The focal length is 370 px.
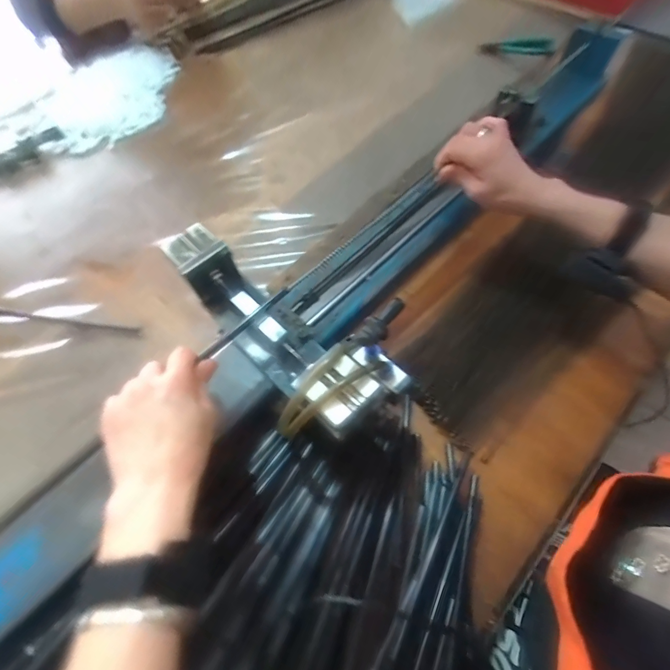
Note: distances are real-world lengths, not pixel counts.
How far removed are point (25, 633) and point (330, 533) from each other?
0.268 m

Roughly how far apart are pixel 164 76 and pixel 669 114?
93.9cm

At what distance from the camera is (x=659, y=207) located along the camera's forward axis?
31.29 inches

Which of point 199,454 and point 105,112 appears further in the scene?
point 105,112

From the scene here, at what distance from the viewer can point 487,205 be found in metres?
0.424

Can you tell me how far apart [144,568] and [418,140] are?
127.3cm

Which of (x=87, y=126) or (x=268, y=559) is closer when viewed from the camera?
(x=268, y=559)

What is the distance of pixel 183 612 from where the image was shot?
21.0 cm

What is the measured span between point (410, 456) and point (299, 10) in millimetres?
1045

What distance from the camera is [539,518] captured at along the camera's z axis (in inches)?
15.21

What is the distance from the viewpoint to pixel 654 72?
0.515 m

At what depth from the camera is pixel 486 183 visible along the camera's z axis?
40.1cm

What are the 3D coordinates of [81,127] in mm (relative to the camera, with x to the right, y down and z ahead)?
(-497, -408, 719)

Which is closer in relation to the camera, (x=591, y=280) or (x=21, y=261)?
(x=591, y=280)

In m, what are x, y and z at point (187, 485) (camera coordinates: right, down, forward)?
(-0.101, 0.103, 0.251)

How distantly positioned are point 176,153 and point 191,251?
1.353 feet

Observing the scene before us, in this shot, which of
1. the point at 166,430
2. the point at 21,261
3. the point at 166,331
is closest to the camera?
the point at 166,430

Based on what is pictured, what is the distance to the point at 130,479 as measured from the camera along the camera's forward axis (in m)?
0.243

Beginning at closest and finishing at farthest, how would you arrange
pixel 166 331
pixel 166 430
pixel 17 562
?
pixel 166 430, pixel 17 562, pixel 166 331

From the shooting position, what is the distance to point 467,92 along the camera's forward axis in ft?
2.902

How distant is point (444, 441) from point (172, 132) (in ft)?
2.422

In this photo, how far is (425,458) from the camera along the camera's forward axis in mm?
418

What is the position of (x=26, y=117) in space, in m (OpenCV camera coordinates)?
(-0.623, -0.439, 0.740)
